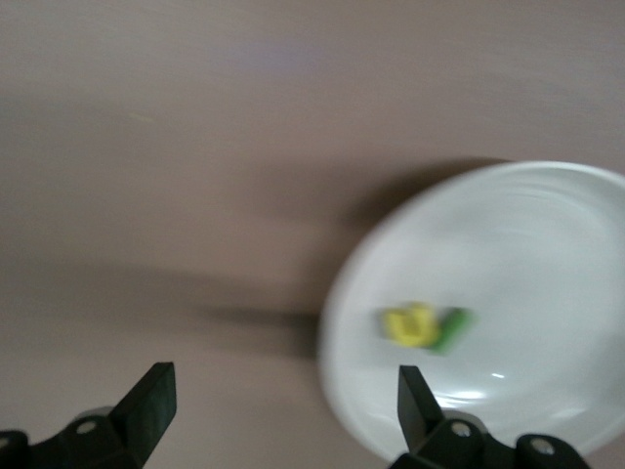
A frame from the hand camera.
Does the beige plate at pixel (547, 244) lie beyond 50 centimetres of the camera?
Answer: nope
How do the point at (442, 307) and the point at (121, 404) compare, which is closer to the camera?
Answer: point at (121, 404)
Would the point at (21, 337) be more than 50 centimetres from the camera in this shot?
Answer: nope
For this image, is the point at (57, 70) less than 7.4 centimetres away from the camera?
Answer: nope
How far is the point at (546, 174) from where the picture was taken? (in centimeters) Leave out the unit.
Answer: 18.3
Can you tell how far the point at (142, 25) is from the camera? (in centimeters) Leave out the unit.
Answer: 17.1
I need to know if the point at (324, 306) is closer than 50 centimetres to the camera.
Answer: yep
